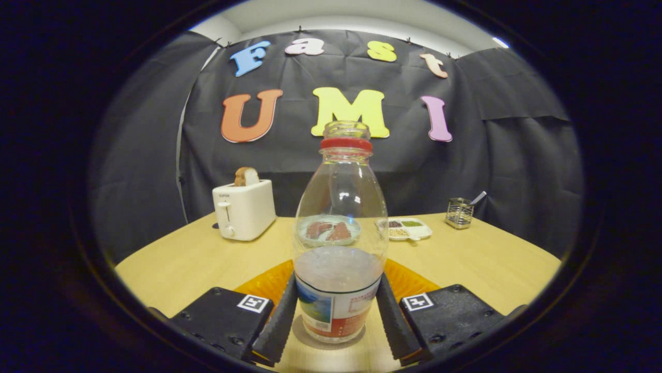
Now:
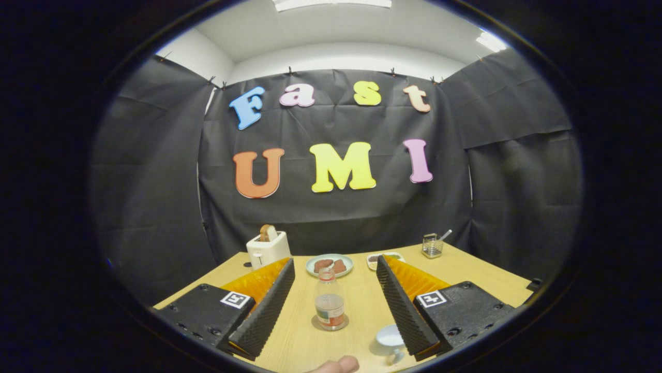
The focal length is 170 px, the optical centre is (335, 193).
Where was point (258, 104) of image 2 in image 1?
[261, 54]
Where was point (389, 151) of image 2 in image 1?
[404, 103]
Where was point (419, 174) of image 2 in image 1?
[438, 132]
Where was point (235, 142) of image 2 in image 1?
[229, 88]
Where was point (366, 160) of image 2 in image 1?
[379, 108]
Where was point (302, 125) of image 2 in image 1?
[307, 70]
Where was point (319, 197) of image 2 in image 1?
[319, 141]
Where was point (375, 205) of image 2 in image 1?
[387, 159]
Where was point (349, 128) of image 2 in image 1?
[361, 77]
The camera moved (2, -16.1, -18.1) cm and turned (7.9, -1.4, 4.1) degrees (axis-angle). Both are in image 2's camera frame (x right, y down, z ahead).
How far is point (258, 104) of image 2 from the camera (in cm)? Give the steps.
Same point in image 1: (261, 54)
Lens distortion: too large to triangulate
Depth ≈ 89.8 cm
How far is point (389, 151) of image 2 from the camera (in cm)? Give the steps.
Same point in image 1: (404, 103)
Lens distortion: too large to triangulate
Depth ≈ 92.3 cm
